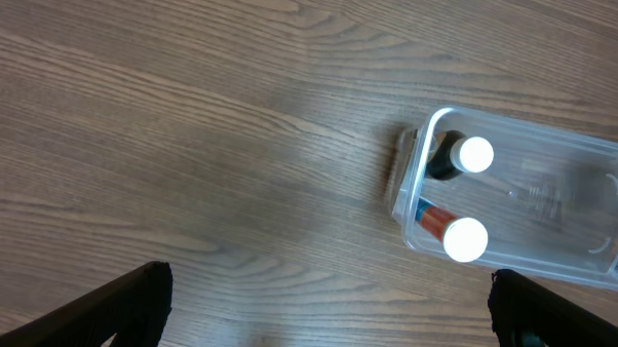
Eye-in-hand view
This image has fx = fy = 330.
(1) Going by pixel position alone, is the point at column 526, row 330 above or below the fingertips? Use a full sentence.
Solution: In the picture, the point at column 526, row 330 is below the fingertips.
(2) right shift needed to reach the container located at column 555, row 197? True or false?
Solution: true
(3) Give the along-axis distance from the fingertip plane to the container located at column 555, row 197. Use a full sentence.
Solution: In the gripper's forward direction, the gap from the tips to the container located at column 555, row 197 measures 10.8 inches.
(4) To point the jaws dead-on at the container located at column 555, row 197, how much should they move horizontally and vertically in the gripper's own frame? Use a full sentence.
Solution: Aligning the claw with the container located at column 555, row 197 in the gripper's own frame takes 10.9 inches to the right and 5.6 inches down.
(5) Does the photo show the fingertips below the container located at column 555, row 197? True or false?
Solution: True.
